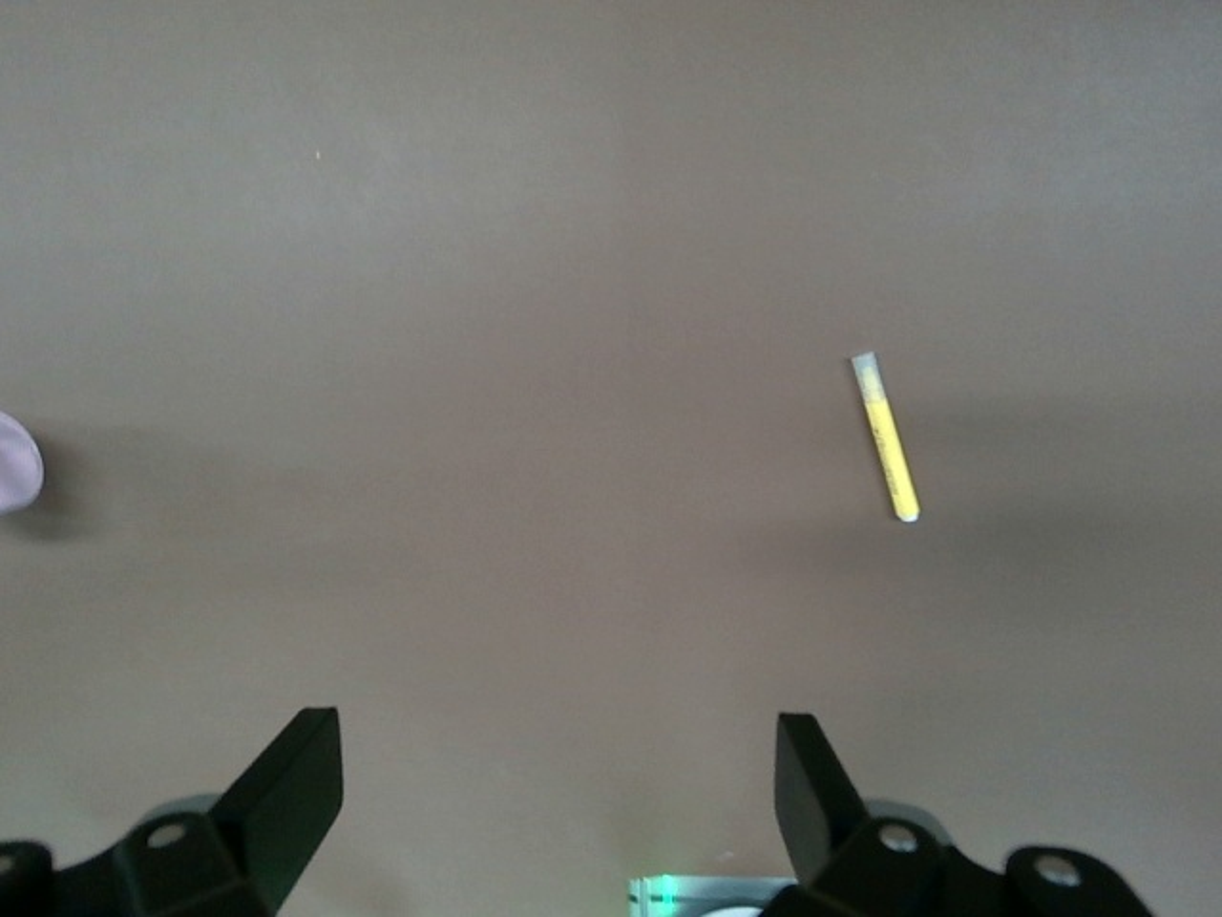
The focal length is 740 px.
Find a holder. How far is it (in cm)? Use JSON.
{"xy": [14, 463], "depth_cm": 58.0}
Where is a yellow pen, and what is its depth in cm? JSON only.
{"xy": [883, 438], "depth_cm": 54.3}
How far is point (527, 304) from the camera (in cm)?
54.1
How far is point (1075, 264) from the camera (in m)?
0.51
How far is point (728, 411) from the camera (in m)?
0.55
